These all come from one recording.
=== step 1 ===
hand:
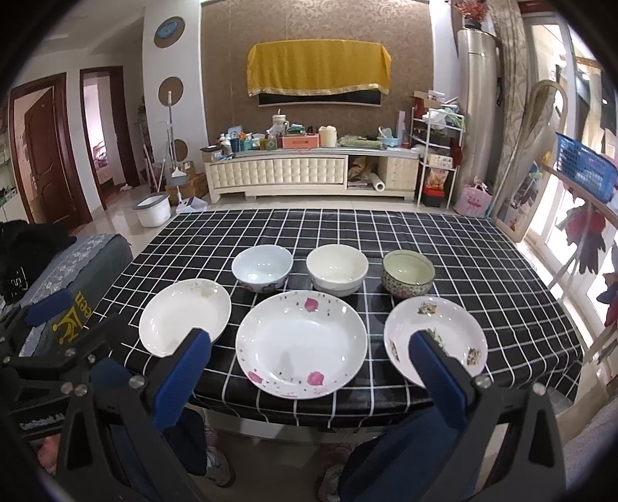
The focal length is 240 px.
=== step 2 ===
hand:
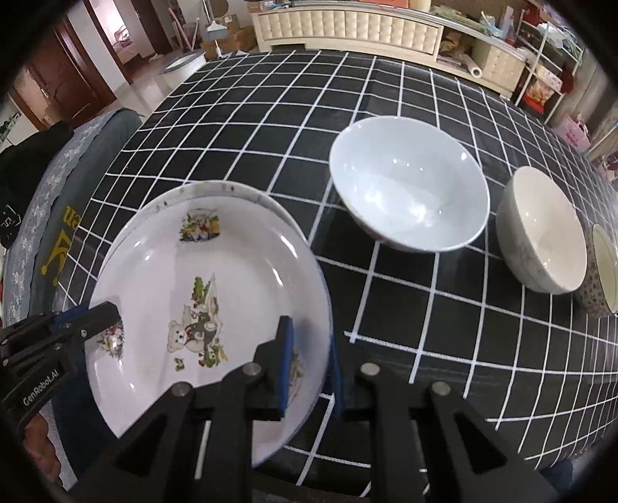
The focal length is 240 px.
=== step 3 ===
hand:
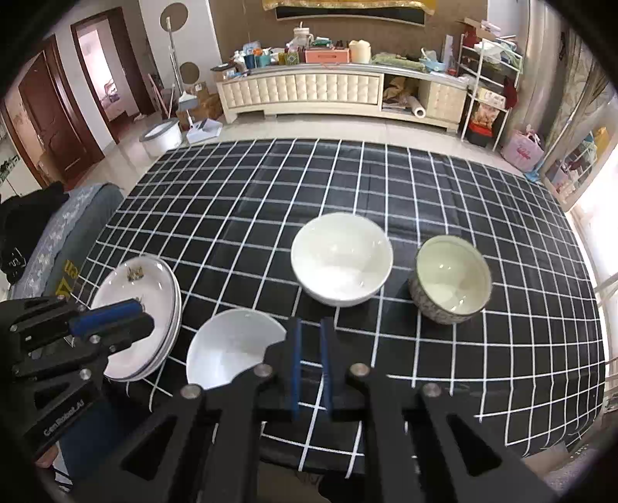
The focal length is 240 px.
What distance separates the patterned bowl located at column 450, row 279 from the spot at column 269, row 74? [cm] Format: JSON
{"estimate_cm": 155.4}
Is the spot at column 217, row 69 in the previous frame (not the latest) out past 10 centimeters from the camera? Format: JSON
{"estimate": true}
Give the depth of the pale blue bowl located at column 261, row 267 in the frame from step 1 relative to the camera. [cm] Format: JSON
{"estimate_cm": 44.3}
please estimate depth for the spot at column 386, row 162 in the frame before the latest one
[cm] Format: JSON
{"estimate_cm": 15.9}
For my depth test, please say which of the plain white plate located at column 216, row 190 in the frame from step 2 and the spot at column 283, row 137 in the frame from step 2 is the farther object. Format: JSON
{"estimate": "spot at column 283, row 137 in the frame from step 2"}
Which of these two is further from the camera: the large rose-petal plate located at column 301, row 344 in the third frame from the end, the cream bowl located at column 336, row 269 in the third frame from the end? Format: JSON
{"estimate": "cream bowl"}
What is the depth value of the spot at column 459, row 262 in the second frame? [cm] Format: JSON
{"estimate_cm": 15.9}
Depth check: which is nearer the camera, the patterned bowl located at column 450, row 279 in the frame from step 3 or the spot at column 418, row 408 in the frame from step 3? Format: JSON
{"estimate": "spot at column 418, row 408 in the frame from step 3"}
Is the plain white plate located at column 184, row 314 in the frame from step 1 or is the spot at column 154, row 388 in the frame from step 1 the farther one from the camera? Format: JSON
{"estimate": "plain white plate located at column 184, row 314 in the frame from step 1"}
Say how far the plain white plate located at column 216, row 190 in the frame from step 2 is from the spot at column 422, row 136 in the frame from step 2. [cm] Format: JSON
{"estimate_cm": 15.6}
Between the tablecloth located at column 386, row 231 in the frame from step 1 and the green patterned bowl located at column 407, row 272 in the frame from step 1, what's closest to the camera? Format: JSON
{"estimate": "green patterned bowl"}
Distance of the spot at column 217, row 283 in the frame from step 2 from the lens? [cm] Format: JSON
{"estimate_cm": 14.4}
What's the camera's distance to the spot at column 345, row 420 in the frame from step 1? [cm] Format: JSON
{"estimate_cm": 26.1}
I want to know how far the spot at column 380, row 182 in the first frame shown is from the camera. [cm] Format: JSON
{"estimate_cm": 170.7}
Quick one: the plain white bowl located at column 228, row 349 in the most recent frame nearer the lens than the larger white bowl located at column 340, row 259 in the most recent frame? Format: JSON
{"estimate": true}
